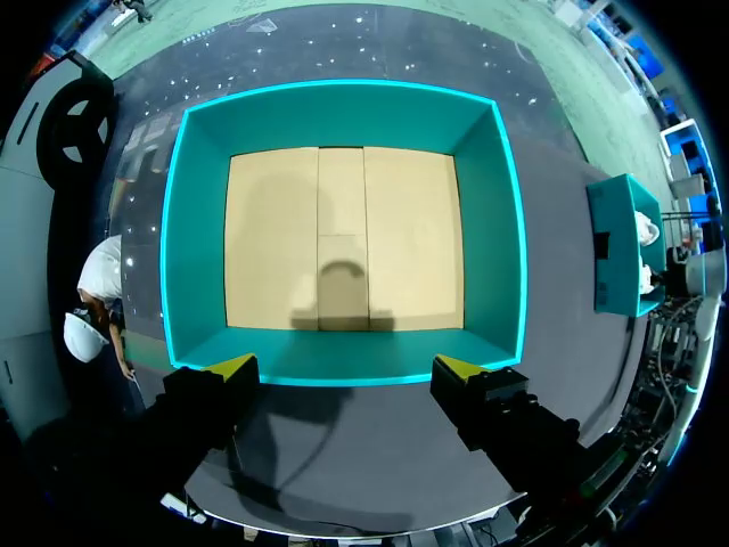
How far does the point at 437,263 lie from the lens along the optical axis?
0.330 meters

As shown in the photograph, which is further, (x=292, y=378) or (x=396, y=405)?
(x=396, y=405)

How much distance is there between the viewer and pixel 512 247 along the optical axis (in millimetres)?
213

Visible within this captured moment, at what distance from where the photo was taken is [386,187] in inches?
12.81

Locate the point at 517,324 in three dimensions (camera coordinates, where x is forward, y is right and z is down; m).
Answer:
(0.202, 0.165, 0.052)

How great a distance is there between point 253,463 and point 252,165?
537 millimetres

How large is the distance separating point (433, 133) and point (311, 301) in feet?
0.938

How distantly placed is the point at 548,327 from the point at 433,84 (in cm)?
50.2

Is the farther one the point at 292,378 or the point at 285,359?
the point at 285,359

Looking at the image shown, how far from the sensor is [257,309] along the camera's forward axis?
0.322 meters

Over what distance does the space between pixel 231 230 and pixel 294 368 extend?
0.741 feet

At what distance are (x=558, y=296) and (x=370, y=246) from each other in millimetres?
383

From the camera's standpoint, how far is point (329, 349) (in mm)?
260

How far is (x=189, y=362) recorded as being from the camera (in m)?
0.191

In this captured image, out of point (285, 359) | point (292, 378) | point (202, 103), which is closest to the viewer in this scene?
point (292, 378)

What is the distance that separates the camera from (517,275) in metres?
0.205

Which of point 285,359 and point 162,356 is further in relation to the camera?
point 162,356

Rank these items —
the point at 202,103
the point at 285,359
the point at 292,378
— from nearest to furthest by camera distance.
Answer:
1. the point at 292,378
2. the point at 285,359
3. the point at 202,103

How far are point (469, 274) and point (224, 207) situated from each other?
14.69 inches

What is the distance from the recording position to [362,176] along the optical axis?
1.062ft

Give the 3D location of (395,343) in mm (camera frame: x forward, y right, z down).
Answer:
(278, 48, 85)

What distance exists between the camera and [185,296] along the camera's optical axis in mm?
222

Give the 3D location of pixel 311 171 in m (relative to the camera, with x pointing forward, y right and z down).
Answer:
(0.321, -0.064, -0.145)
